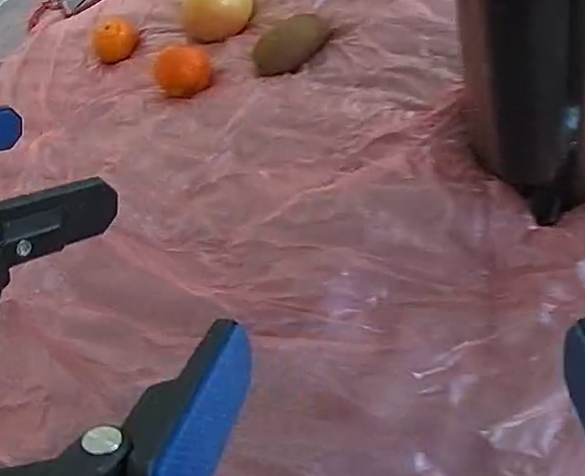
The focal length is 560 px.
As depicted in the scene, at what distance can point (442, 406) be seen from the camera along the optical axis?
0.23m

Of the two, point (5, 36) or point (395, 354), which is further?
point (5, 36)

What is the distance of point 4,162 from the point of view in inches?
17.88

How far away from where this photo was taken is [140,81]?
1.585 ft

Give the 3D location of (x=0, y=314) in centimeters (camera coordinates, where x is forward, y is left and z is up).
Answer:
(33.5, 19.5, -5.4)

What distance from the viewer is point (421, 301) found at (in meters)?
0.28

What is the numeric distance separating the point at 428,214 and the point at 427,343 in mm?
80

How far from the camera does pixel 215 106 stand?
1.375ft

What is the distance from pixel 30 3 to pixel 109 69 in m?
0.34

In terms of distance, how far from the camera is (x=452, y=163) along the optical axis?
0.34m

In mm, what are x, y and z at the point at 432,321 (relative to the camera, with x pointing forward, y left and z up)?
(268, -67, -41)

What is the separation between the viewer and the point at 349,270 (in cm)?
29.8

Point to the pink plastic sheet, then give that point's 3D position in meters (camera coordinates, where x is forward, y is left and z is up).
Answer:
[331,225], at (0.317, -0.022, 0.007)

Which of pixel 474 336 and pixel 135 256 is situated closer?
pixel 474 336

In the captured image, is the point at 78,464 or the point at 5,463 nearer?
the point at 78,464

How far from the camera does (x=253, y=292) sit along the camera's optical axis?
30.4 centimetres

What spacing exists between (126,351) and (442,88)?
27.5 centimetres
